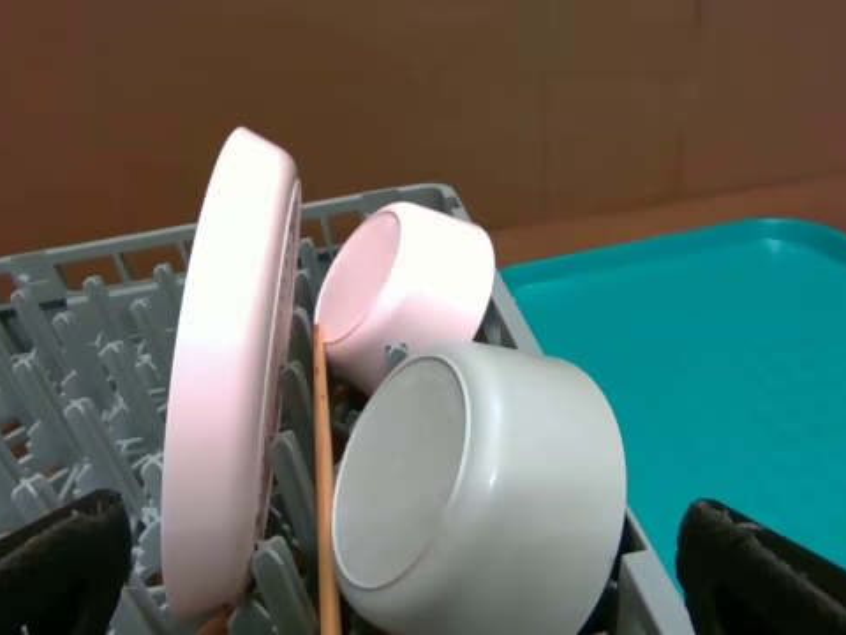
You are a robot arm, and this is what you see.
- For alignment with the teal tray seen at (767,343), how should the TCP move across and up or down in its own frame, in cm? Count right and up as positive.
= [24.0, -10.8]
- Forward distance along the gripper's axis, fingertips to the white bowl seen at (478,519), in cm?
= 4.6
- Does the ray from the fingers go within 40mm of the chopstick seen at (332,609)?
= No.
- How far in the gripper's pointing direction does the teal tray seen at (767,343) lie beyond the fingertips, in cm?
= 26.3
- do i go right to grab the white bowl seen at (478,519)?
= Yes.
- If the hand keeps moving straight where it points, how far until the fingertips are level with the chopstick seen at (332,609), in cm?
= 5.8
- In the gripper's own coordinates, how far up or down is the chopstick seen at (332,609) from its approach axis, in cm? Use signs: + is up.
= -9.9
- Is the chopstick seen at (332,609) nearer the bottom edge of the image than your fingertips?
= Yes.
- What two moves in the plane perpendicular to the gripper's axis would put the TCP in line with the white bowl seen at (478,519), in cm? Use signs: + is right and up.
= [2.0, -4.6]
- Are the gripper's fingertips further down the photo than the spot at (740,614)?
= No.
